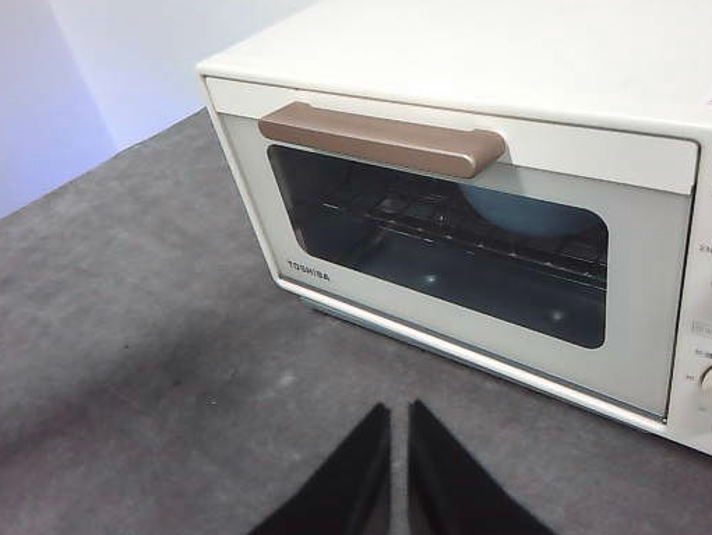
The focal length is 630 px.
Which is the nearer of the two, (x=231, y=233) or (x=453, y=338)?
(x=453, y=338)

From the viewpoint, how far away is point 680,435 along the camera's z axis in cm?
31.1

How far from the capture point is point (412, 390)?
0.418 metres

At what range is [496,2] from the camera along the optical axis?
37.2 cm

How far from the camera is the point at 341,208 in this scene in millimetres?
430

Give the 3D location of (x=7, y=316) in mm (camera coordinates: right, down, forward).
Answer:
(-314, 44, 593)

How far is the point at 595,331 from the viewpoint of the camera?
0.316 meters

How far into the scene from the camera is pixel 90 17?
3.179 ft

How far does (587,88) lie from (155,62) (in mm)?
838

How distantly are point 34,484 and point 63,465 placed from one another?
0.064 ft

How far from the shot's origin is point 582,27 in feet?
1.022

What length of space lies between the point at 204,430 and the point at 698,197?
333 mm

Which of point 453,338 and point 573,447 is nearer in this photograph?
point 573,447

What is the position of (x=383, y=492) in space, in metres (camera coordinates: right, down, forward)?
(0.004, 0.036, 0.100)

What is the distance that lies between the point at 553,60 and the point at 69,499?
1.258 feet

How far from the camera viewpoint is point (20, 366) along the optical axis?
0.531m

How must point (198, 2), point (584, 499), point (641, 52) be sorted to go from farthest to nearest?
point (198, 2) > point (584, 499) > point (641, 52)

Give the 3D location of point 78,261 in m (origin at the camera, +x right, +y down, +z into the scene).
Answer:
(-0.274, -0.005, 0.647)

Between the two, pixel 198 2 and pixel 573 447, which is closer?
pixel 573 447

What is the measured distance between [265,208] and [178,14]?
1.910 ft

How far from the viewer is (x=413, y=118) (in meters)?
0.297

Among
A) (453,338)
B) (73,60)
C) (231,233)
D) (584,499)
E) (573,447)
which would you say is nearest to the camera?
(584,499)

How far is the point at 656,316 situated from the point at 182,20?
0.806m
